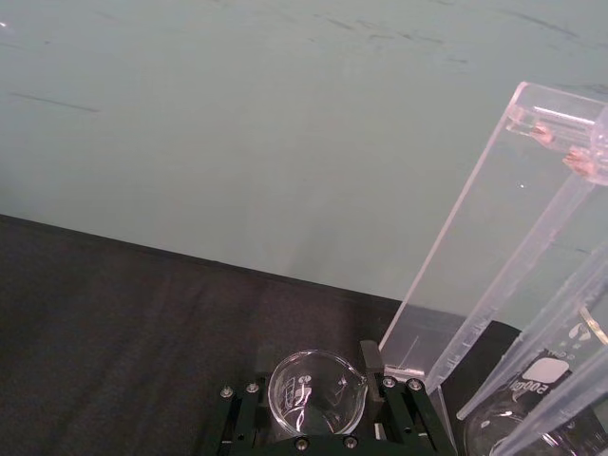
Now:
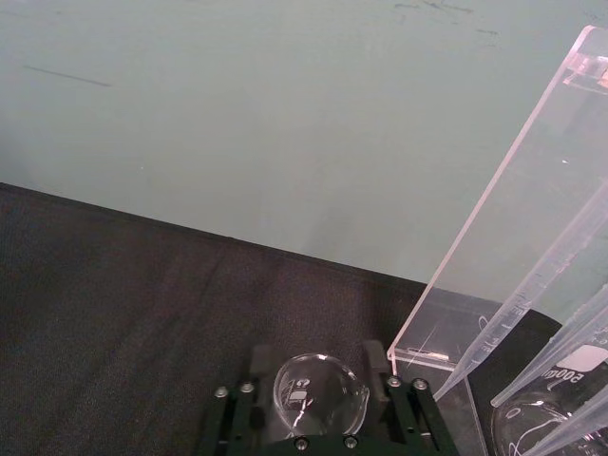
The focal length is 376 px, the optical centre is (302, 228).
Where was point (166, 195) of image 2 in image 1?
[152, 215]
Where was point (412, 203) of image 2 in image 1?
[393, 220]
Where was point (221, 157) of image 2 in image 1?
[207, 178]
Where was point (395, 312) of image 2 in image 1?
[374, 330]
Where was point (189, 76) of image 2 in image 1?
[175, 101]
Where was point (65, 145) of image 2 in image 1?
[50, 168]
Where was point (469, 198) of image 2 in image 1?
[447, 214]
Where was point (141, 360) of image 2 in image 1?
[131, 384]
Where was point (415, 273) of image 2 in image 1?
[398, 287]
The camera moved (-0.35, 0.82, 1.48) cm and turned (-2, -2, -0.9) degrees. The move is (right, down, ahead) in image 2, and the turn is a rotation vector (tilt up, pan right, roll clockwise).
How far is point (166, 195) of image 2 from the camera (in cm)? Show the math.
Same point in image 1: (152, 215)
Lens distortion: small
Corrected for the turn = (152, 215) rotated by (2, 2, 0.9) degrees = (167, 200)
Parallax in y = 200 - 195 = 5 px, too small to triangulate
Depth by eye ~ 63.6 cm
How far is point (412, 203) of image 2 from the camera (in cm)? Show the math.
Same point in image 1: (393, 220)
Lens distortion: small
Corrected for the turn = (393, 220) rotated by (2, 2, 0.9) degrees = (407, 208)
Parallax in x = 407 - 412 = -5 px, too small to triangulate
Depth by eye ~ 58.8 cm
